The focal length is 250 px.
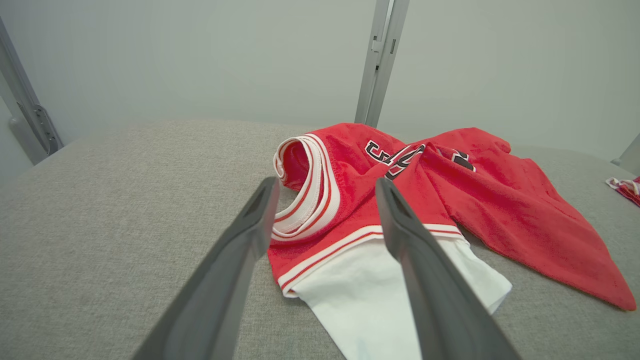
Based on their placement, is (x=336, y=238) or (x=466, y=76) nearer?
(x=336, y=238)

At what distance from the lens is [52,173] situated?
0.918ft

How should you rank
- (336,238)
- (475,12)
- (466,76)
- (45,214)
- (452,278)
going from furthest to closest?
(466,76), (475,12), (45,214), (336,238), (452,278)

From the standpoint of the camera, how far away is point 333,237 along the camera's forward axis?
0.659ft

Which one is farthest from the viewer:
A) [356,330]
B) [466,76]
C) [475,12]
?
[466,76]

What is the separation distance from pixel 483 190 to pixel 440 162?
0.051m

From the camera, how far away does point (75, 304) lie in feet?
0.538

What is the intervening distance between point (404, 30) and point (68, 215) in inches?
28.50

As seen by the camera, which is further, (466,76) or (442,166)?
(466,76)

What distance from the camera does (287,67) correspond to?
25.94 inches

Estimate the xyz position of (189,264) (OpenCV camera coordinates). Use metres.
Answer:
(-0.105, 0.075, 0.196)

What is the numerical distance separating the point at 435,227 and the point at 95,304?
0.875 feet

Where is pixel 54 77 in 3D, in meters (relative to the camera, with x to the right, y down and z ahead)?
(-0.754, -0.269, 0.654)

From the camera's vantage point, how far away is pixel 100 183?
26.5 centimetres

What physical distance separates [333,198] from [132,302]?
168mm

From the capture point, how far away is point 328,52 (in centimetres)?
63.9

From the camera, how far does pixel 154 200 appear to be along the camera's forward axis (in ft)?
0.814

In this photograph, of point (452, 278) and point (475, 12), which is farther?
point (475, 12)

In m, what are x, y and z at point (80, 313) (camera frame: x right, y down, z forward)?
(-0.166, 0.099, 0.160)

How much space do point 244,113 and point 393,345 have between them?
27.33 inches

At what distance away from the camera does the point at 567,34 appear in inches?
24.17

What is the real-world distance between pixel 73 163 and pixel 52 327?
228mm

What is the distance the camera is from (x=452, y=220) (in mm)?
223
